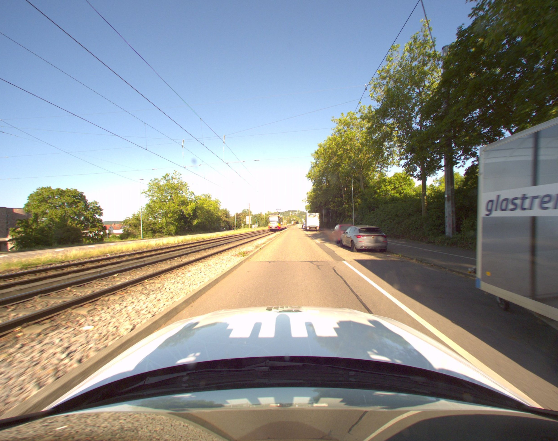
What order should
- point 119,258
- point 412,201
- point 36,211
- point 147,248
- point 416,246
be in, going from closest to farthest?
point 119,258
point 416,246
point 147,248
point 412,201
point 36,211

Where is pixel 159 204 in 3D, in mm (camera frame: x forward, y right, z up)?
(44830, -24220, 3178)

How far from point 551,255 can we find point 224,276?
6215mm

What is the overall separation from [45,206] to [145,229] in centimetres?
1459

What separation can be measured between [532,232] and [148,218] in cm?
5178

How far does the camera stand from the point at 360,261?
29.0ft

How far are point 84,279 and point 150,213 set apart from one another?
42761 mm

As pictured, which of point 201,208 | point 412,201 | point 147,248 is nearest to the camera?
point 147,248

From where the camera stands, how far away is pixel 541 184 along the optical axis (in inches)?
96.3

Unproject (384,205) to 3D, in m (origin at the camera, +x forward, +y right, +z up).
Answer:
(23.47, 11.42, 1.63)

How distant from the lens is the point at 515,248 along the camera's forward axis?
2.74 metres

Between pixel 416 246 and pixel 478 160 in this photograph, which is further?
pixel 416 246

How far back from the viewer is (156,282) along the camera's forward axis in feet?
19.0

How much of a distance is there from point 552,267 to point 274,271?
19.3ft

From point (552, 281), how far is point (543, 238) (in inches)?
18.3

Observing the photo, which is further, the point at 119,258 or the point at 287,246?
the point at 287,246

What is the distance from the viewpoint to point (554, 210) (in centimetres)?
231

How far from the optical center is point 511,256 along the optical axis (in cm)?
281

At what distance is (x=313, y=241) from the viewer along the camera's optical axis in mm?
19110

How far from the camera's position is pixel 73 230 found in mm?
26318

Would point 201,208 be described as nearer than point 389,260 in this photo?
No

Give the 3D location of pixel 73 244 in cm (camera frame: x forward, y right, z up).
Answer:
(2607, -2420, -276)

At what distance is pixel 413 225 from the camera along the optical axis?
632 inches
